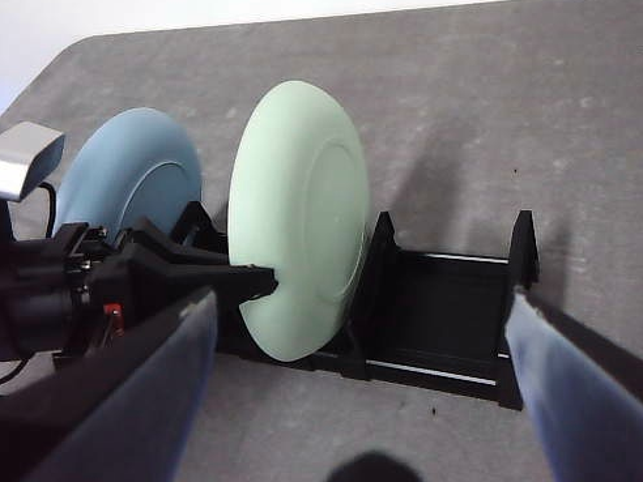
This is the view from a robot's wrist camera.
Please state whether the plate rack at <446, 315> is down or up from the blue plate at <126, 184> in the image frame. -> Down.
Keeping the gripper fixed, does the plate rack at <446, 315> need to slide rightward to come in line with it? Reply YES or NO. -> NO.
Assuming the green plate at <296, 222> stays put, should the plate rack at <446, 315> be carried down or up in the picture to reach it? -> Up.
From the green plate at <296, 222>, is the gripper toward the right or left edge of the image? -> Right.
